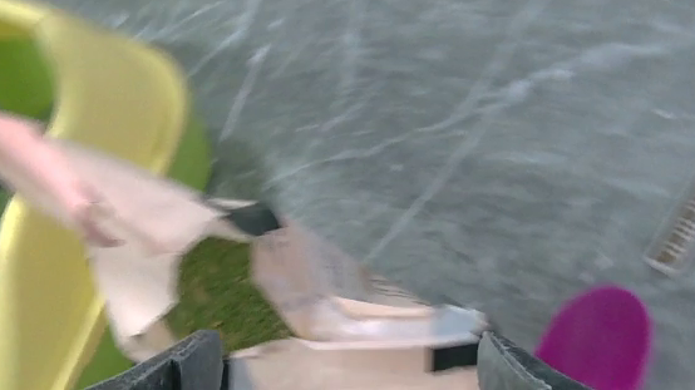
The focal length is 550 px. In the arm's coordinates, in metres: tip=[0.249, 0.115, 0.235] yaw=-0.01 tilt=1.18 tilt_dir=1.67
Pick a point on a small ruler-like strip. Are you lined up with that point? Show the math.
Small ruler-like strip: pixel (686, 228)
Where the gripper would land if it went straight down: (386, 365)
Error right in the image: about 0.156 m
Error up in the image: about 0.106 m
Image right, in the arm's axes = (cos(yaw), sin(yaw)) = (cos(-0.01), sin(-0.01)) = (1.000, -0.010)
Image up, in the arm's axes = (-sin(yaw), cos(yaw)) = (0.010, 1.000)
Move = error right * image right + error up * image up = 0.156 * (1.000, -0.010) + 0.106 * (0.010, 1.000) = (0.157, 0.104) m
Goal = tip + move = (0.249, 0.115) + (0.157, 0.104) = (0.406, 0.219) m
Distance to move = sqrt(0.157^2 + 0.104^2) = 0.188 m
Lined up (within 0.02 m)? 0.188 >= 0.02, so no
